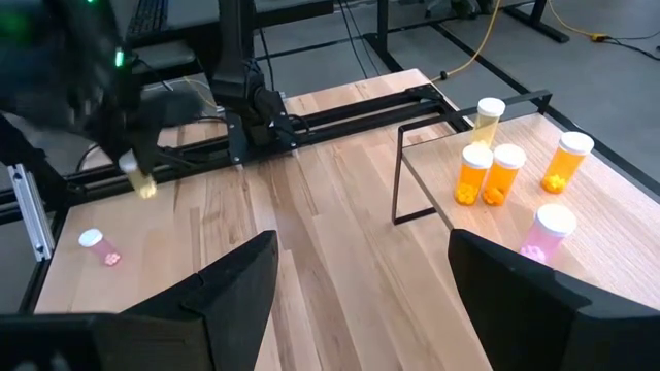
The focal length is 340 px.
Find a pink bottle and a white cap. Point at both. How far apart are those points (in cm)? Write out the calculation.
Pink bottle: pixel (90, 240), depth ≈ 45.6 cm
White cap: pixel (491, 107), depth ≈ 35.2 cm
Difference in the image plane ≈ 52.6 cm
Depth difference = 45.6 − 35.2 = 10.4 cm
Distance = √(difference in the image plane² + depth difference²) = √(52.6² + 10.4²) = 53.6 cm
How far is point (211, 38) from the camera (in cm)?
82.1
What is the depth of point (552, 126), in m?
0.416
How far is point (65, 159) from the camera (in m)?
0.629
